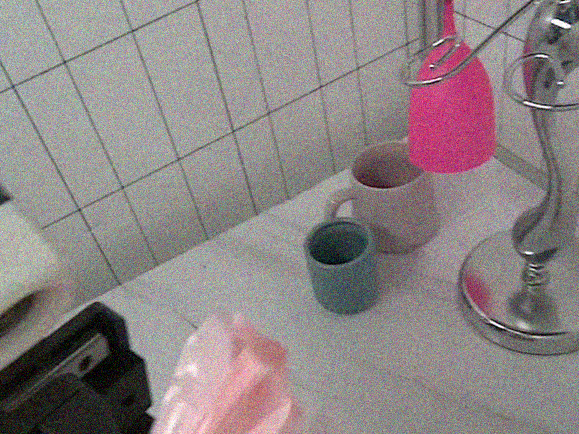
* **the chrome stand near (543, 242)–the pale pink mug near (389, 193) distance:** 6.5 in
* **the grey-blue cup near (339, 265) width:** 2.8 in
